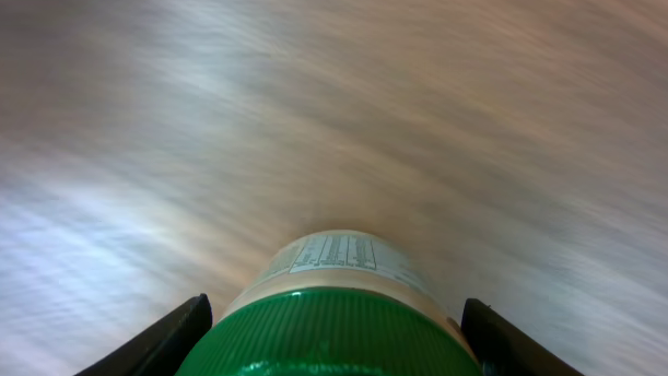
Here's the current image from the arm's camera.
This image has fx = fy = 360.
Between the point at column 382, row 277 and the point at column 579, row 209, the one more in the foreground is the point at column 382, row 277.
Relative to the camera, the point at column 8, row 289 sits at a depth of thirteen centimetres.
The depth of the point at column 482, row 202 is thirteen centimetres.
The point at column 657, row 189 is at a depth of thirteen centimetres.
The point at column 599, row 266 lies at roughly thirteen centimetres from the camera.
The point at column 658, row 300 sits thirteen centimetres from the camera.
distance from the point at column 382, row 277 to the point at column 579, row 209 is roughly nine centimetres
